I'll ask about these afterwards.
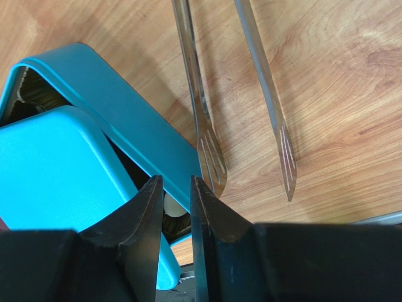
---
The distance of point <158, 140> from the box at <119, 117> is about 3.5 centimetres.
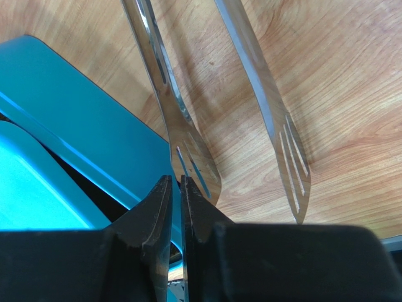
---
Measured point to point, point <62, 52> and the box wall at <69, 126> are 5.8 centimetres apart.
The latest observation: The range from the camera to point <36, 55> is 16.0 centimetres.
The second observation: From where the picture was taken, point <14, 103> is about 13.5 centimetres away.
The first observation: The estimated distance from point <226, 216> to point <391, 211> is 19.0 centimetres.
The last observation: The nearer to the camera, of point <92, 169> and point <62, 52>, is point <92, 169>.
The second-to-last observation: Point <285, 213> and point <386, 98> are 11.9 centimetres apart.
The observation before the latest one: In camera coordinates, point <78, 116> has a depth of 16.9 centimetres.
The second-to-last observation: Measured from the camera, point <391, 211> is 21.8 centimetres away.
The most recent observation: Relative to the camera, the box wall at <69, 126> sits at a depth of 14.8 centimetres.
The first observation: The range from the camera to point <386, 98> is 17.9 centimetres.
